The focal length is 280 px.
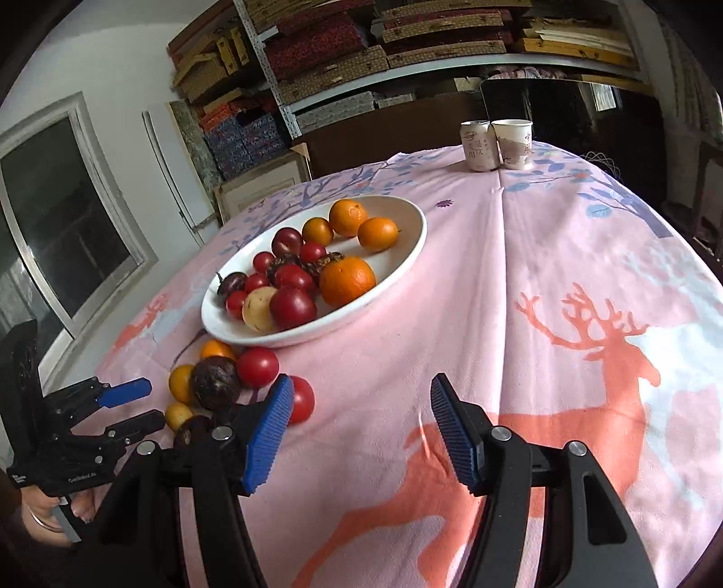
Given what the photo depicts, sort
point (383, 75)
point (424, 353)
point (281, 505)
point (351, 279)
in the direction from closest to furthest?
point (281, 505) < point (424, 353) < point (351, 279) < point (383, 75)

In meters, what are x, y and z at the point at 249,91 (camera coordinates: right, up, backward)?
(-0.747, 1.417, -1.289)

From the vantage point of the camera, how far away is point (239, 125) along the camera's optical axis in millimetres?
1248

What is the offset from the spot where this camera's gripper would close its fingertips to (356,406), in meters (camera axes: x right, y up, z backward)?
(-0.006, -0.024, -0.035)

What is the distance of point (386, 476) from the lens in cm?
12.3

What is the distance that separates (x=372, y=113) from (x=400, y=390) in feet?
4.19

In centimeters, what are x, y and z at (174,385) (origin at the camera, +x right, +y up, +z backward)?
(-16.0, -6.5, -19.0)

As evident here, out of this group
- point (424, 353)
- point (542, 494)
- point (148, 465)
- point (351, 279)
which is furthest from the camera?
point (351, 279)

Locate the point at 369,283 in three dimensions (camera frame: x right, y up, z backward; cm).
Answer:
(0.5, 1.9, -21.1)

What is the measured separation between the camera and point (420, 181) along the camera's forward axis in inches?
17.75

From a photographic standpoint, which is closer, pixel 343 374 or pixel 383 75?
pixel 343 374

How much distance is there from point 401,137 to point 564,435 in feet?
4.17

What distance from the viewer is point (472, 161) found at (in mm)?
417

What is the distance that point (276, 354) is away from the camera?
226 millimetres

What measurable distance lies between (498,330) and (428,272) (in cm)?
9.5

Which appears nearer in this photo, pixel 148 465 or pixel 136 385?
pixel 148 465

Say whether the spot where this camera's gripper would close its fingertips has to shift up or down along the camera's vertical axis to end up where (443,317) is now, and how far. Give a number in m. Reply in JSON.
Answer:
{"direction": "up", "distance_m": 0.030}

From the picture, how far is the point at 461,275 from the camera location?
0.743 ft

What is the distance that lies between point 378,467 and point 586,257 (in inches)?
9.11

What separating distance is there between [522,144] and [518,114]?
0.77 meters

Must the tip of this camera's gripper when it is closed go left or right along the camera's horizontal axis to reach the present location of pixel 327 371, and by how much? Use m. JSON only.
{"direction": "left", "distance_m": 0.027}

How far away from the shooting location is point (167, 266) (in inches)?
47.56

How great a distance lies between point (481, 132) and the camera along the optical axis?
369mm

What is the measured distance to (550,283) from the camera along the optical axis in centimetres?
18.0

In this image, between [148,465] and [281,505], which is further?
[281,505]

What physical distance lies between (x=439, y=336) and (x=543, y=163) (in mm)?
418

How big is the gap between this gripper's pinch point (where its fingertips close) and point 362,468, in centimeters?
4.8
